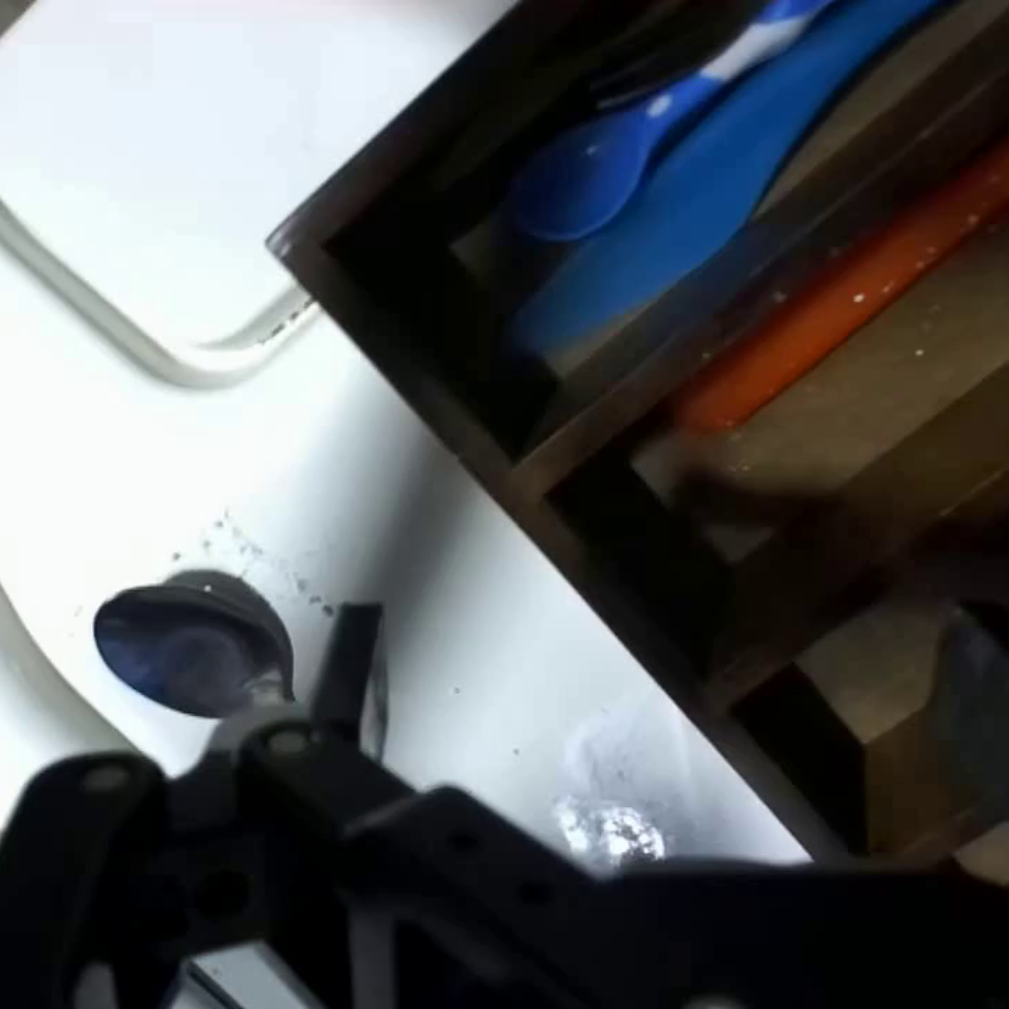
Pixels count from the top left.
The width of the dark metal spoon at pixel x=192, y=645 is 4.6cm.
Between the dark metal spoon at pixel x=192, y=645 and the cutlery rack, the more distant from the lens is the dark metal spoon.
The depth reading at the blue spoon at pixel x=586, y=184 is 23.2cm.
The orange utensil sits 24.7cm from the camera.
